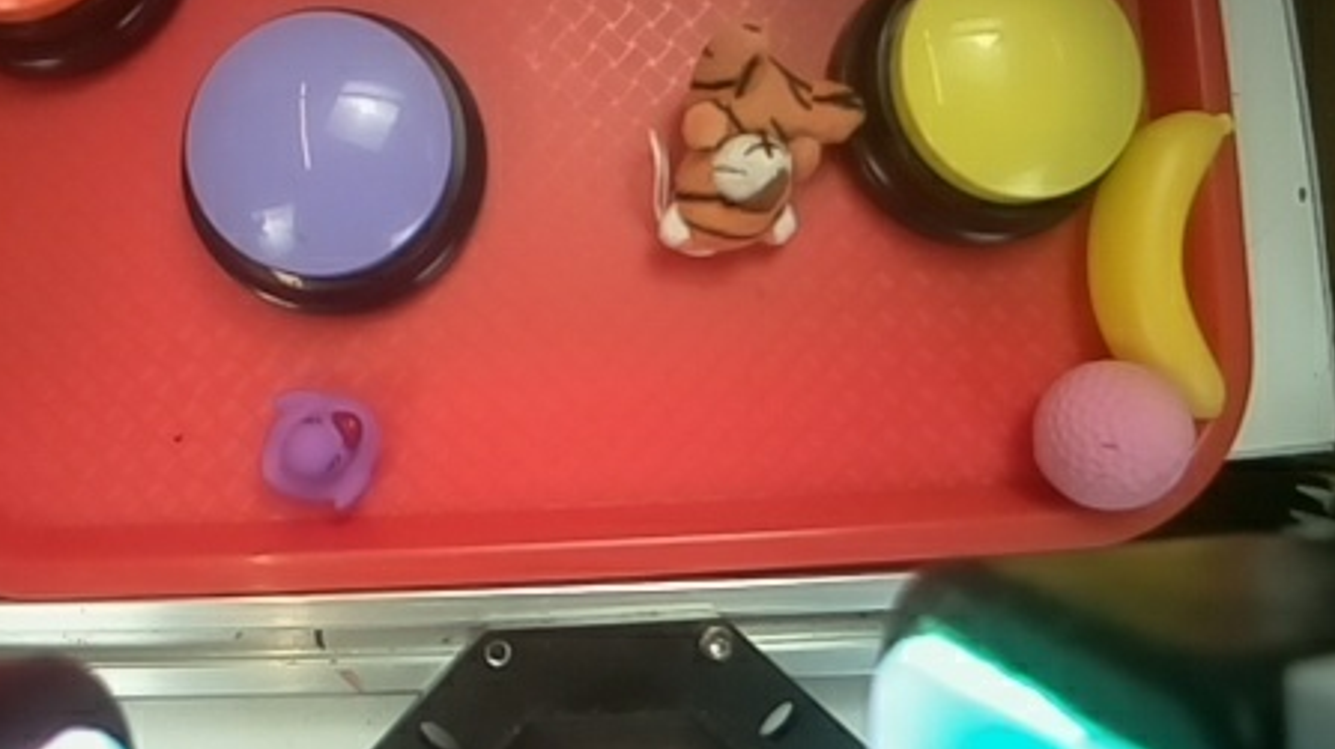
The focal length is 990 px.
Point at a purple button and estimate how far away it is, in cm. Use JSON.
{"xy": [333, 150], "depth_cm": 25.4}
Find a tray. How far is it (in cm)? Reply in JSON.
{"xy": [70, 529], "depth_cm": 27.9}
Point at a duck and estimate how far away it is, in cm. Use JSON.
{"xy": [327, 452], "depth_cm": 26.4}
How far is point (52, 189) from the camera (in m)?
0.285
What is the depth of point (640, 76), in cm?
29.0
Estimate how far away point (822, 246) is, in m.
0.290
